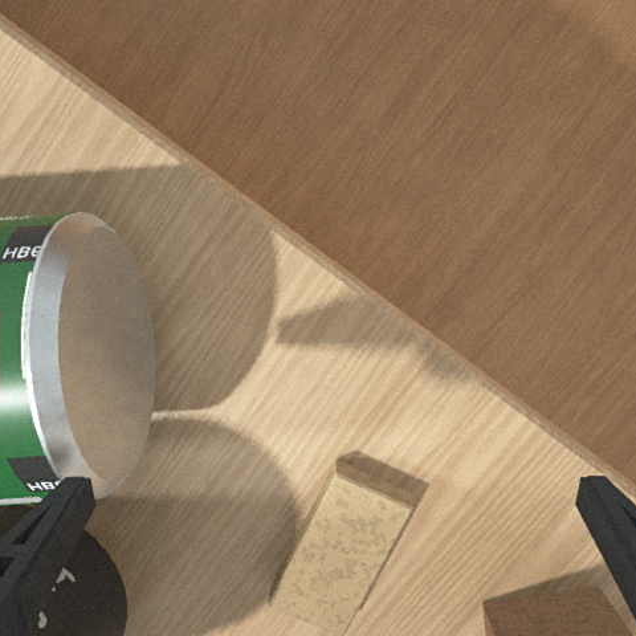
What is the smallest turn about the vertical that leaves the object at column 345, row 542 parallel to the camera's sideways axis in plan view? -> 65 deg
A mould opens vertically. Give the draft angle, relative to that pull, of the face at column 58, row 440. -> 42 deg
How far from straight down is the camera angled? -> 10 deg
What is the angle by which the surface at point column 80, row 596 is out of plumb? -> 0 deg
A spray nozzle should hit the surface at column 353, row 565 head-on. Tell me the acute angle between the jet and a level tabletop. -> 90 deg
